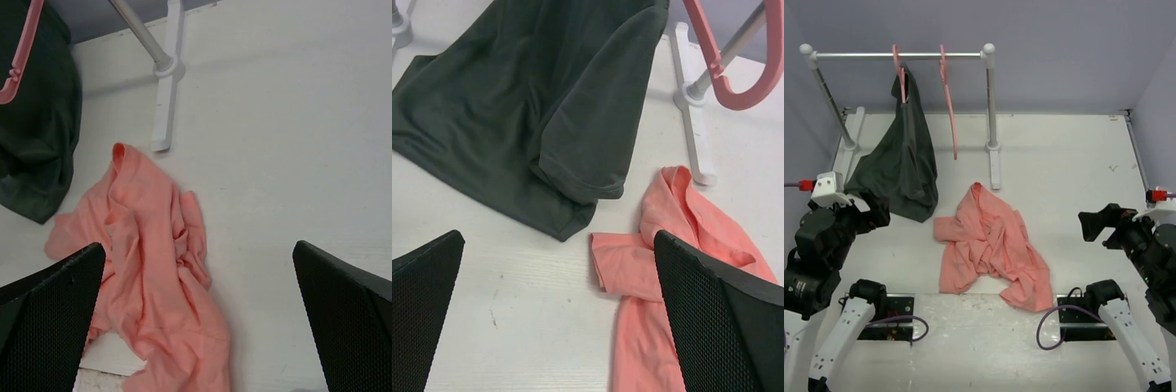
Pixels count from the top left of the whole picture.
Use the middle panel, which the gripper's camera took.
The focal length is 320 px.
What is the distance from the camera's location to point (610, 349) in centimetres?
41.0

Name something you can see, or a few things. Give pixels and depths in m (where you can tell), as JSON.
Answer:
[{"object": "t-shirt", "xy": [629, 268], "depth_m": 0.424}, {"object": "hanger", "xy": [777, 41]}]

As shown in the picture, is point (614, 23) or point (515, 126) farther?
point (515, 126)

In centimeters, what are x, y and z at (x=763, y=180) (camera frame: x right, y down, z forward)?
(32.9, -2.8, 61.2)

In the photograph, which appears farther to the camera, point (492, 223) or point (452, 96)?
point (452, 96)

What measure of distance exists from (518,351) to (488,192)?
0.204 m

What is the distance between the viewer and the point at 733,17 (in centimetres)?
68.8

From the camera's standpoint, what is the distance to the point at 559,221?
0.441 m

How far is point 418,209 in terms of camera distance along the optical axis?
0.397 metres

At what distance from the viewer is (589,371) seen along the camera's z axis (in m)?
0.392

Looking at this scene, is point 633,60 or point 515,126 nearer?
point 633,60

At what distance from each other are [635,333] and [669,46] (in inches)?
22.25

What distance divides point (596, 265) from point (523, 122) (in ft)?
0.781

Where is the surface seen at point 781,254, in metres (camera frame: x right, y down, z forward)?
(0.333, 0.100, 0.559)

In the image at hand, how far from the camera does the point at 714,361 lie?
89 millimetres

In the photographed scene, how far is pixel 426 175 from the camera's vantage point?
0.416 meters

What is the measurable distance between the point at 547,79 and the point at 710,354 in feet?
1.514

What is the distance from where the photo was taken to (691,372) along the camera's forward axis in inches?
4.13
